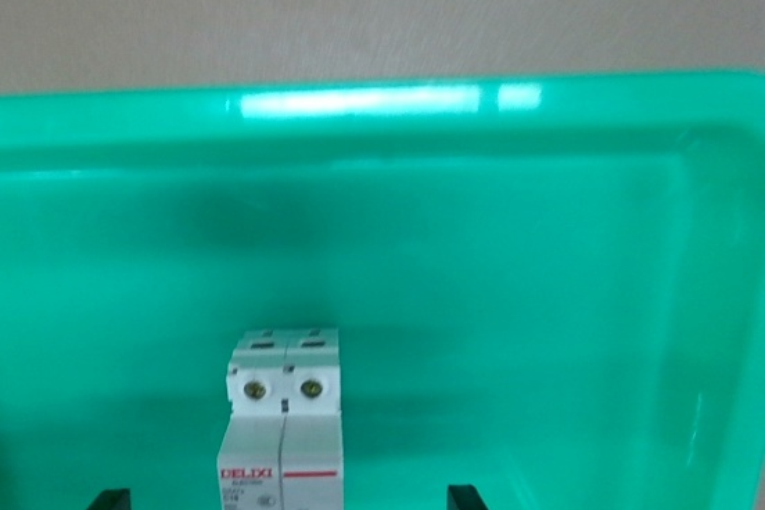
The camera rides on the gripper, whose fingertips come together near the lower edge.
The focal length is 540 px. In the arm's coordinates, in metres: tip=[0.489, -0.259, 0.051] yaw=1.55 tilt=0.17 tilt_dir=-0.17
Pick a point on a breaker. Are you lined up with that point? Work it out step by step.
Breaker: at (280, 462)
Going straight down, the gripper lands at: (289, 496)
Gap right in the image ≈ -0.001 m
Gap up in the image ≈ 0.019 m
Image right, in the arm's axes = (cos(yaw), sin(yaw)) = (cos(1.55), sin(1.55)) = (0.021, 1.000)
Image up, in the arm's axes = (-sin(yaw), cos(yaw)) = (-1.000, 0.021)
Move = gap right · image right + gap up · image up = -0.001 · (0.021, 1.000) + 0.019 · (-1.000, 0.021) = (-0.019, -0.001) m
Target = tip + move = (0.489, -0.259) + (-0.019, -0.001) = (0.470, -0.260) m
Distance to move = √((-0.019)² + (-0.001)²) = 0.019 m
Lined up (within 0.02 m)? 0.019 < 0.02, so yes
